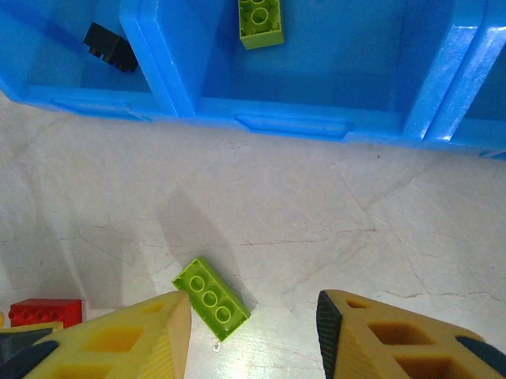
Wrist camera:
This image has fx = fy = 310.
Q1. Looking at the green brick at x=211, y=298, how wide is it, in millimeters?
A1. 34mm

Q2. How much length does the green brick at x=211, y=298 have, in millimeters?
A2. About 63mm.

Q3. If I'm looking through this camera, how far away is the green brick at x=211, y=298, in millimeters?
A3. Approximately 252mm.

